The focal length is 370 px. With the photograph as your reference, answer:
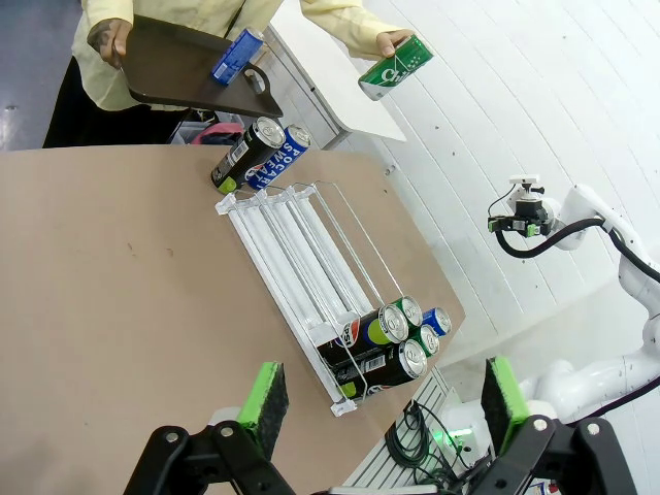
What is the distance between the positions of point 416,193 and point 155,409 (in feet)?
6.255

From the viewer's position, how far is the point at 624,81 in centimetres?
130.0

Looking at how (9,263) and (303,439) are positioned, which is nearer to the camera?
(9,263)

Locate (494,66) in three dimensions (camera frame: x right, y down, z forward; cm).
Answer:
(86.1, -96.8, 165.6)

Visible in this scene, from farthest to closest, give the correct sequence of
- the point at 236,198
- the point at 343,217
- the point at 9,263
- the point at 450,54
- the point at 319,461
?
the point at 450,54, the point at 343,217, the point at 236,198, the point at 319,461, the point at 9,263

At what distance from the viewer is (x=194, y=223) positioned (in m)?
0.524

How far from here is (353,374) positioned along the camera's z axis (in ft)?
1.708

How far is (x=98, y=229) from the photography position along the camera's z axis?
40.4cm

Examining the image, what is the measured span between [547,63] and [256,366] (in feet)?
6.357

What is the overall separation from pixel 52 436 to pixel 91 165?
0.350 m

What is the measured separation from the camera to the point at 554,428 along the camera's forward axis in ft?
0.269

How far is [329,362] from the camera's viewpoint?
0.543 m

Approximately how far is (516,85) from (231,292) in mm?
1801

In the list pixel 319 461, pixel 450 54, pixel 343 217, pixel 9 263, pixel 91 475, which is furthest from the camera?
pixel 450 54

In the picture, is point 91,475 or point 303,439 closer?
point 91,475

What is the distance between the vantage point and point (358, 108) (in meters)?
1.397

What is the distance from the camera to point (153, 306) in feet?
1.366

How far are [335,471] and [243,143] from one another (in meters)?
0.502

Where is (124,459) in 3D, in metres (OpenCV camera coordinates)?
(-0.210, 0.212, 0.301)

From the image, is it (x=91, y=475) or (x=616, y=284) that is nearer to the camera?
(x=91, y=475)

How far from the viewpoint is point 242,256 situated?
0.564 meters

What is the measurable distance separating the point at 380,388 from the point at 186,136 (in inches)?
65.78

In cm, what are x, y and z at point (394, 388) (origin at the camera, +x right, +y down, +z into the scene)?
(12.3, 25.8, 67.1)
